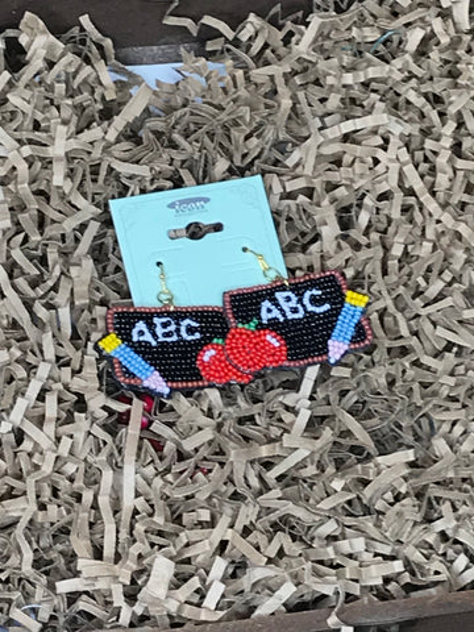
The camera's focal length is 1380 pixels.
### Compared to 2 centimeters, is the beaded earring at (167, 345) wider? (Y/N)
Y

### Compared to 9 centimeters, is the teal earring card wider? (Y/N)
N

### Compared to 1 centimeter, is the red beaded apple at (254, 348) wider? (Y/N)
Y

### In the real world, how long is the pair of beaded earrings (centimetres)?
9.4

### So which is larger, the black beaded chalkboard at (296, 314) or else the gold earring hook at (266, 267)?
black beaded chalkboard

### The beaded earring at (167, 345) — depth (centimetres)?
48.3

